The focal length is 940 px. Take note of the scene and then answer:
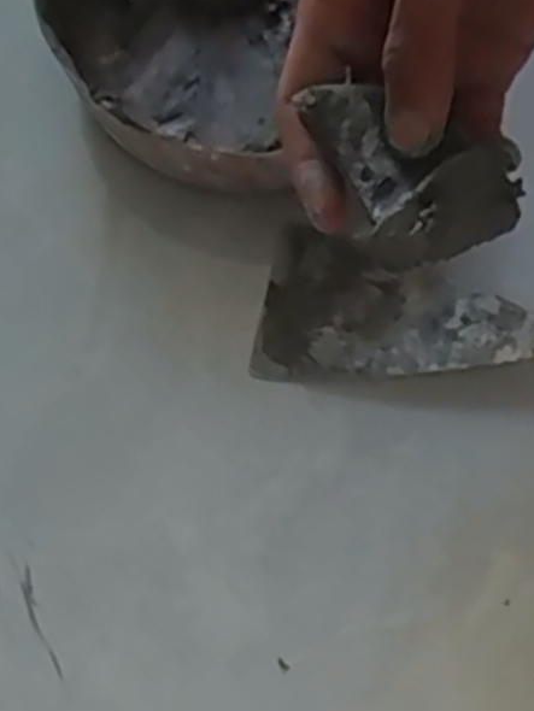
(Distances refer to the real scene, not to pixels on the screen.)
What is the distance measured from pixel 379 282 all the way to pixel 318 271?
0.03 m

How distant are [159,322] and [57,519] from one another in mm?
94

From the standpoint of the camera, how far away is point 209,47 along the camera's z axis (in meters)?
0.46

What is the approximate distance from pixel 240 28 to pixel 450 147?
182 millimetres

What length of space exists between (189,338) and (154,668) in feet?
0.46

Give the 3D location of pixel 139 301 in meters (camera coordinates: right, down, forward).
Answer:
(-0.054, -0.021, 0.412)

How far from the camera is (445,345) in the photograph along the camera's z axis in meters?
0.39

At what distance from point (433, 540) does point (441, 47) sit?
0.18m

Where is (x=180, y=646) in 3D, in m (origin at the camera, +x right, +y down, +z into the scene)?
(-0.034, 0.115, 0.359)

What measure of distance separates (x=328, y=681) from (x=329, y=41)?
22.9 centimetres

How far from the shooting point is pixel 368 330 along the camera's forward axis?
400 mm

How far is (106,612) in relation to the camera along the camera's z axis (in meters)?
0.36

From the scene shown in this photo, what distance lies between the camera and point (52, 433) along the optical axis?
0.40 m

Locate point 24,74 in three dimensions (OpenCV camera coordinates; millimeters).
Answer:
(-166, -190, 693)

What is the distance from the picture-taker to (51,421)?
0.40 m

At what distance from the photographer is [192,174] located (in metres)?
0.42

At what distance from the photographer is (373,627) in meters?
0.36

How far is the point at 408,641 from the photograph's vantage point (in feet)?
1.16
